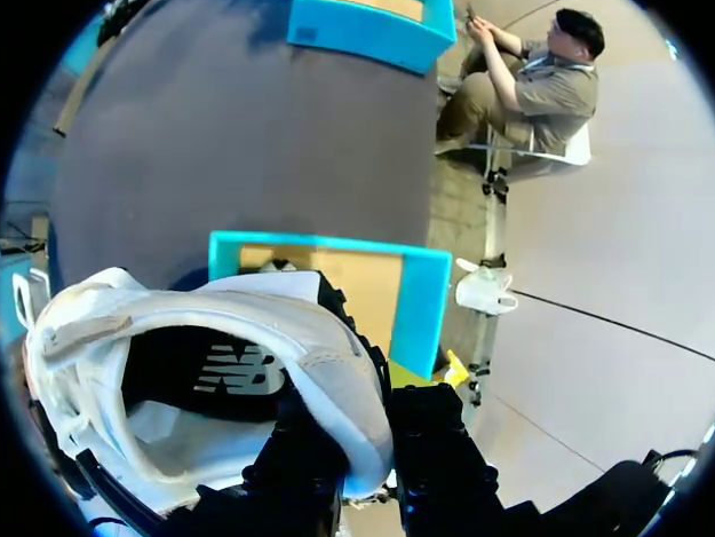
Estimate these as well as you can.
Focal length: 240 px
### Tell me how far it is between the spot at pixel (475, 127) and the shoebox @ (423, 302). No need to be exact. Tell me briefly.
My estimate is 37 inches.

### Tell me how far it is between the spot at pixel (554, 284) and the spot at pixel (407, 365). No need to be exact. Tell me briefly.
My estimate is 46 inches.

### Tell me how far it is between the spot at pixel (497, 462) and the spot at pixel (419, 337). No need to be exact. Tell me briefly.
My estimate is 74 inches.

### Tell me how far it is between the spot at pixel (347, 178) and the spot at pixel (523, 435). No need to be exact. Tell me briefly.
My estimate is 72 inches.

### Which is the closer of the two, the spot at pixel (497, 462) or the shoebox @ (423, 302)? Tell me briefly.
That's the shoebox @ (423, 302).

